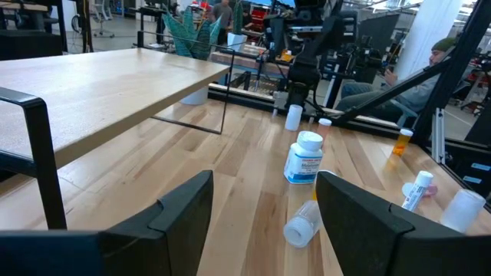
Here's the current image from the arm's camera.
What's the z-distance of the round white cap near (297, 229) from the camera? (Unit: inches) A rough figure will do.
=> 11
Depth reading at the blue label near (478, 165)? (Unit: inches) A rough figure will do.
=> 27
